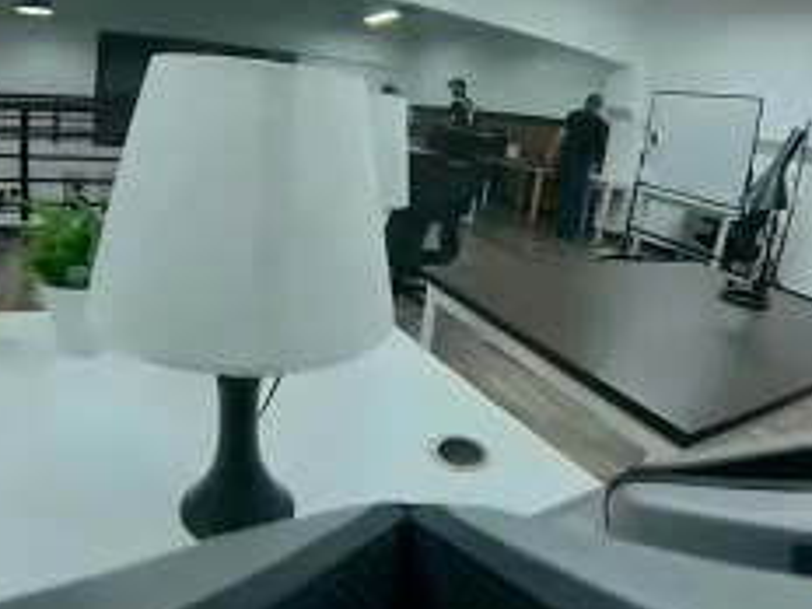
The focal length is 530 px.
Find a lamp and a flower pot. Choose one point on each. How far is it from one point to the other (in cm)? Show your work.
Lamp: at (239, 253), depth ≈ 27.1 cm
Flower pot: at (68, 302), depth ≈ 59.1 cm
Difference in the image plane ≈ 33.3 cm
Depth difference = 59.1 - 27.1 = 32.0 cm
Straight-line distance = sqrt(difference in the image plane^2 + depth difference^2) = sqrt(33.3^2 + 32.0^2) = 46.2 cm
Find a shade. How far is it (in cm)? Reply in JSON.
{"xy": [386, 110], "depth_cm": 78.3}
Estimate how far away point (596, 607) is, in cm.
6.4
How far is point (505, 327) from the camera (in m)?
1.000
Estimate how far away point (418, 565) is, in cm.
9.8
